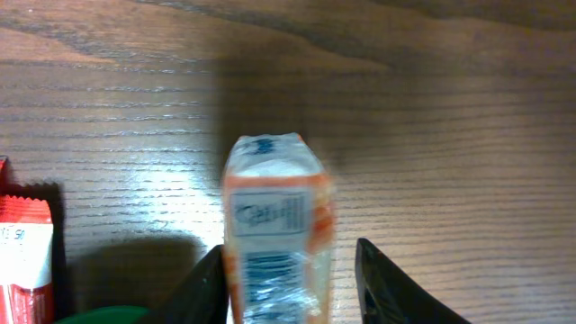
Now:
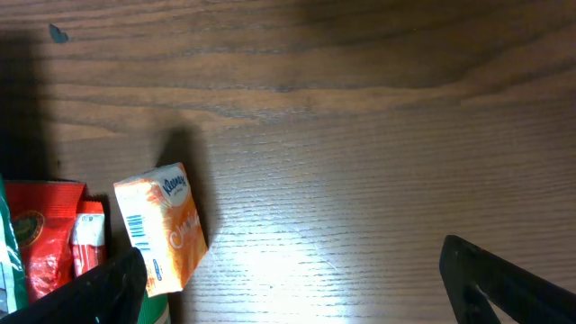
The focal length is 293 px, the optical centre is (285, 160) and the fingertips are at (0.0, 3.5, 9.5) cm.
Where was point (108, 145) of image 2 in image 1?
[66, 80]
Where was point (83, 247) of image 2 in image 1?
[3, 290]
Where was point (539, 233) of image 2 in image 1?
out of view
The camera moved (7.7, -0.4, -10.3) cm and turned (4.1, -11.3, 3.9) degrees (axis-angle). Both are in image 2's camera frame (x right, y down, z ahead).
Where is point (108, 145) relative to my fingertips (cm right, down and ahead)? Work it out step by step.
Match in image 1: (66, 80)
Lens distortion: small
Corrected for the turn = (66, 80) rotated by (-4.1, 11.3, -3.9) degrees = (144, 121)
Parallax in x = 144 - 108 = 36 px
Pixels from centre = 144 - 285 = -141 px
Depth = (focal length × move right - pixels from centre × move ahead) / parallax = (293 × 7.7 - (-141) × (-10.3)) / 36 = (2256.1 - 1452.3) / 36 = 803.8 / 36 = 22.3 cm
Right of the camera = (x - centre x) × depth / focal length = (108 - 285) × 22.3 / 293 = -13.5 cm
Down from the camera = (y - centre y) × depth / focal length = (145 - 160) × 22.3 / 293 = -1.1 cm
From the fingertips = (right, down, depth) - fingertips = (-13.5, -1.1, 22.3) - (0.0, 3.5, 9.5) = (-13.5, -4.6, 12.8) cm
Would closing now pinch that exact spot? no
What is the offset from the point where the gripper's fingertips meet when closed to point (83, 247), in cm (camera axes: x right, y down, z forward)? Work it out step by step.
Match in image 1: (3, 290)
Lens distortion: small
Corrected for the turn = (3, 290) rotated by (-4.1, 11.3, -3.9) degrees = (99, 310)
Parallax in y = 310 - 247 = 63 px
Pixels from centre = 310 - 160 = 150 px
Depth = (focal length × move down - pixels from centre × move ahead) / parallax = (293 × (-0.4) - 150 × (-10.3)) / 63 = (-117.2 - (-1545)) / 63 = 1427.8 / 63 = 22.7 cm
Right of the camera ≈ -15.8 cm
Down from the camera ≈ 6.8 cm
From the fingertips = (right, down, depth) - fingertips = (-15.8, 6.8, 22.7) - (0.0, 3.5, 9.5) = (-15.8, 3.3, 13.2) cm
Would closing now pinch that exact spot? no
